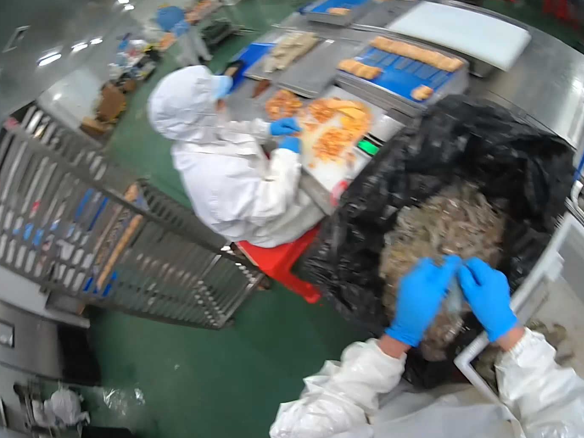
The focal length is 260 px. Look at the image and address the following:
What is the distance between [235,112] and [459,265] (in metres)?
1.393

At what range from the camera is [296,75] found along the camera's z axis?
126.3cm

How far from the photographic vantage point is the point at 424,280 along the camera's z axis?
1.094 feet

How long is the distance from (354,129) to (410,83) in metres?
0.286

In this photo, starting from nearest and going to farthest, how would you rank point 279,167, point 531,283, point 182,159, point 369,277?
point 531,283 < point 369,277 < point 182,159 < point 279,167

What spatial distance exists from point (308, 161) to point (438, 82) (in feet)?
1.888

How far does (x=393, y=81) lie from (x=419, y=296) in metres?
0.831

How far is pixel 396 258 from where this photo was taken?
56.5cm

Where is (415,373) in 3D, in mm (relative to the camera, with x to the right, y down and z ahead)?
(221, 288, 379)

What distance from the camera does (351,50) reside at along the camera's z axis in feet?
3.449

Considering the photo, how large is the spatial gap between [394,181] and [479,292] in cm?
36.0

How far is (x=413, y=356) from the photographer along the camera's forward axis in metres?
0.405

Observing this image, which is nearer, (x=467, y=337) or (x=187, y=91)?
(x=467, y=337)

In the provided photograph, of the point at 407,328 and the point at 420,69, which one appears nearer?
the point at 407,328

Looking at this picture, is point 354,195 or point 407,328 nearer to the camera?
point 407,328

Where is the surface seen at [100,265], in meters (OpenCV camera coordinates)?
(-0.834, 0.213, 0.898)

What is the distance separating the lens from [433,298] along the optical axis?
321mm

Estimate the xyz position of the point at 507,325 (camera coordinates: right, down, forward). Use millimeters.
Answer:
(305, 158, 255)

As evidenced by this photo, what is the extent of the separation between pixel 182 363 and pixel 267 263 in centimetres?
163.6

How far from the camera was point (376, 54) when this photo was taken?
3.099 feet

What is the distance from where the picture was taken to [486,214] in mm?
521

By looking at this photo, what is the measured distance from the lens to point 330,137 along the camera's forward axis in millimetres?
933

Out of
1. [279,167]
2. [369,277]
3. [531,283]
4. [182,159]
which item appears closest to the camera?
[531,283]
